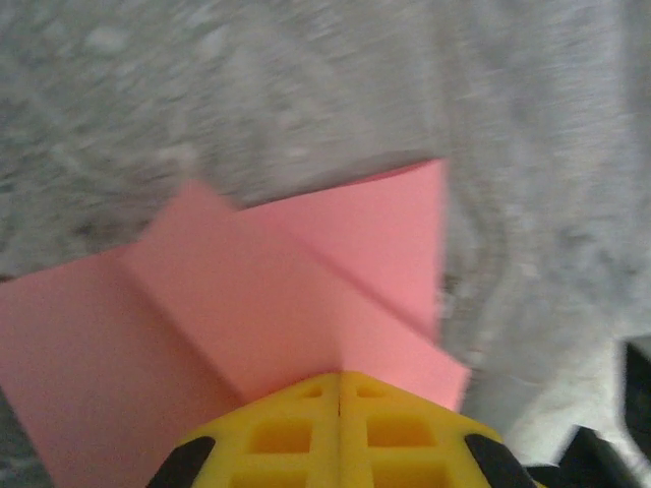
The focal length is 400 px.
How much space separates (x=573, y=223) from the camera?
16.9cm

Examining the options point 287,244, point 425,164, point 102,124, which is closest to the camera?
point 102,124

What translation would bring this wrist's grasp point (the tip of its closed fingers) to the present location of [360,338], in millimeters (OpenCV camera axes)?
(6, -13, 2)

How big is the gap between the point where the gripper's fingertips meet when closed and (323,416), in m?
0.024

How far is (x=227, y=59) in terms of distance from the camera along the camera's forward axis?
0.066 metres

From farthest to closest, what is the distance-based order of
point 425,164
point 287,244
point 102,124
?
point 425,164 > point 287,244 > point 102,124

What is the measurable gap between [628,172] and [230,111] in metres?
0.203

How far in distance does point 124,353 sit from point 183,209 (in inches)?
0.99

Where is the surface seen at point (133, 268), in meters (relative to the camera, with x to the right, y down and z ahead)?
(-0.031, 0.004, 0.063)

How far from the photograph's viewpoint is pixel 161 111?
0.062 metres

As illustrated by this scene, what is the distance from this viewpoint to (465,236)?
123 millimetres

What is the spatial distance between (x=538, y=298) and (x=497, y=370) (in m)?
0.035

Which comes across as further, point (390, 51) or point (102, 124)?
point (390, 51)

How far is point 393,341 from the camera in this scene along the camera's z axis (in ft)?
0.341

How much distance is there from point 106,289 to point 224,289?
0.019 m

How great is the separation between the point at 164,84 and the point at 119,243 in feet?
0.086

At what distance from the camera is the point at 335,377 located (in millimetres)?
86

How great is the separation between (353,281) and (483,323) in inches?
2.98

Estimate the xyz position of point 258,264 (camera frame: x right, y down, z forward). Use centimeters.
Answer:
(-1.3, 0.4, 7.5)

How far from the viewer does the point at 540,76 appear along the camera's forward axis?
123 mm

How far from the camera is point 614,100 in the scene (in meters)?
0.160

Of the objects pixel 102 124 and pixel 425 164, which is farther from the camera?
pixel 425 164

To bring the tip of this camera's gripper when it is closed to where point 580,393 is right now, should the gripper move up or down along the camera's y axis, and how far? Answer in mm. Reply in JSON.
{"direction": "down", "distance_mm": 59}

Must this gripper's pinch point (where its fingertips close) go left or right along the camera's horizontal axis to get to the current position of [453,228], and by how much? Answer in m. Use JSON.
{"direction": "right", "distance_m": 0.035}

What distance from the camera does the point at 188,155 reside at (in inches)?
2.63

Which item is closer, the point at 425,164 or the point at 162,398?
the point at 162,398

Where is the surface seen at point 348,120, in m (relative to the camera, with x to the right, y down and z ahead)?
(0.004, -0.026, 0.084)
